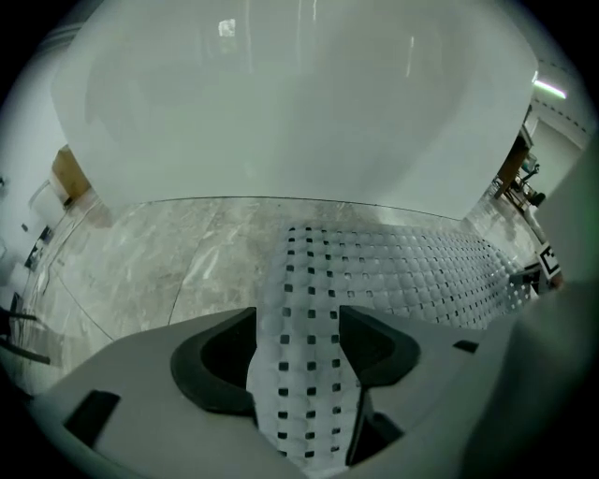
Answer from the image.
### distance from camera to the white bathtub at (262,112)? [millimeters]
168

### Does pixel (215,121) sit beyond the 84 mm mark from the camera? Write 1 for yes and 0 for no.
1

### distance camera pixel (196,283)
[millimeters]
176

